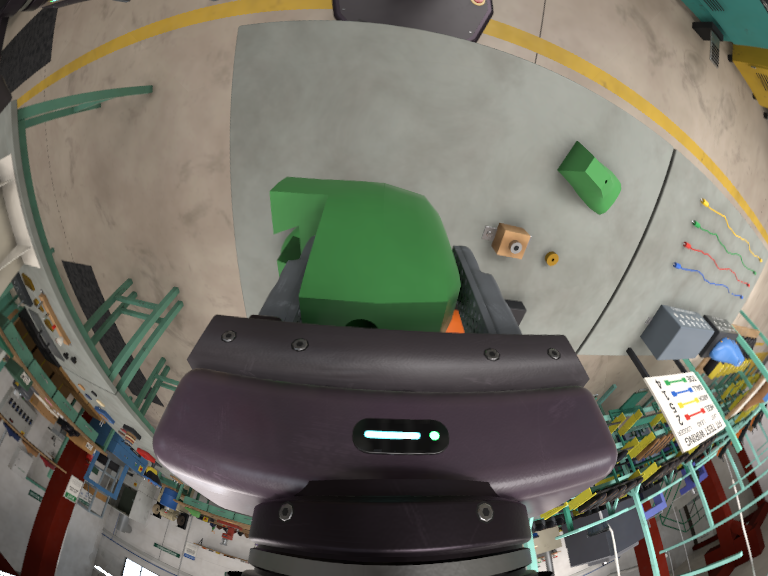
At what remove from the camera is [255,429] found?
1.94 inches

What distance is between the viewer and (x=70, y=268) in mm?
1421

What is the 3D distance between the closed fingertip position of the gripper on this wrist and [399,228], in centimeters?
3.3

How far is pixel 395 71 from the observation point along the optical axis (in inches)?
12.50

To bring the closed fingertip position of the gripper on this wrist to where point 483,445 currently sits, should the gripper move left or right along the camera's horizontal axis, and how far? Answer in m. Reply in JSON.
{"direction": "right", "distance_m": 0.017}

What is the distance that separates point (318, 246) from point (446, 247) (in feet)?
0.198

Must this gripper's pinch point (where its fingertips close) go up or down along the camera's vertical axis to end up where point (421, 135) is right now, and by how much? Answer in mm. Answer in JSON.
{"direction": "up", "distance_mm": 198}

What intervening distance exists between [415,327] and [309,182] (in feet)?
0.352

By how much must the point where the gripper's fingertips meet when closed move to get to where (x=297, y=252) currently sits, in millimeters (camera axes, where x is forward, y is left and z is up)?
(21, 60, 5)

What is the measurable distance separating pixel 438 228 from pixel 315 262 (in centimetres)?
6.6

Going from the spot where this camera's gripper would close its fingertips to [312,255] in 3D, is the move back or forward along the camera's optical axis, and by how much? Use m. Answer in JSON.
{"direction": "back", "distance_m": 0.049}

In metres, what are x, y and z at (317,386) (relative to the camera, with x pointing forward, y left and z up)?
(0.062, 0.015, -0.022)

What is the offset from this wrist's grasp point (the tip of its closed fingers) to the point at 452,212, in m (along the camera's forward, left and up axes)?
(0.274, -0.104, 0.100)

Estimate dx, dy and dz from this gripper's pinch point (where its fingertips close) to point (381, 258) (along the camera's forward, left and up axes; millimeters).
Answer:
(-47, 4, -7)

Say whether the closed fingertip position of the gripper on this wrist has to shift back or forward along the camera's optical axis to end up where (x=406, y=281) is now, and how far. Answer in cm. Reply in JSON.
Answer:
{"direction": "back", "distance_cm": 5.4}

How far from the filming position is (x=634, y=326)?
1.904ft

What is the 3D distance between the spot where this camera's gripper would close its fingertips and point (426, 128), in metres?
0.294

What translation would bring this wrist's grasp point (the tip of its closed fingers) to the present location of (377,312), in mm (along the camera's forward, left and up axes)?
(-59, 6, -27)

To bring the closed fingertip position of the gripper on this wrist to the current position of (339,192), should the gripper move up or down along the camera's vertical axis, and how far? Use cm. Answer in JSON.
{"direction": "up", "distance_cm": 3.3}

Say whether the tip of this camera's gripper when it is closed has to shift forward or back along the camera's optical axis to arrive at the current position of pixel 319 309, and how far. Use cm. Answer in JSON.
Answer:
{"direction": "back", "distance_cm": 5.9}
